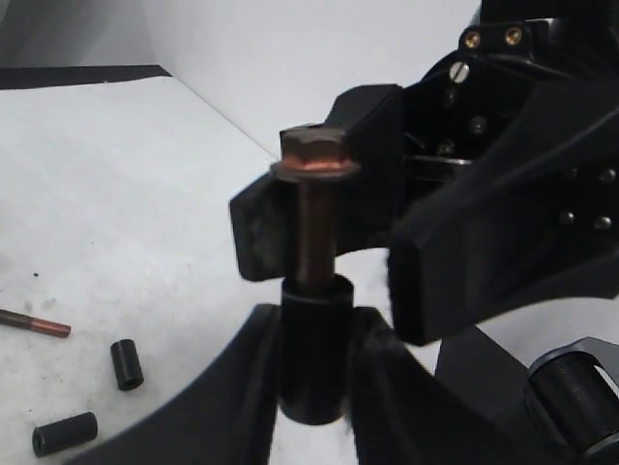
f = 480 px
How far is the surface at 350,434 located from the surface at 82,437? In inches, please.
approximately 9in
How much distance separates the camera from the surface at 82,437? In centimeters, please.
approximately 30cm
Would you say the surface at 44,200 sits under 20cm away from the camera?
no
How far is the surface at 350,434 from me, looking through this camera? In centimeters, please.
approximately 44cm
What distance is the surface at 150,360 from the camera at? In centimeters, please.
approximately 38cm
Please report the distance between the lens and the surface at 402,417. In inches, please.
approximately 3in
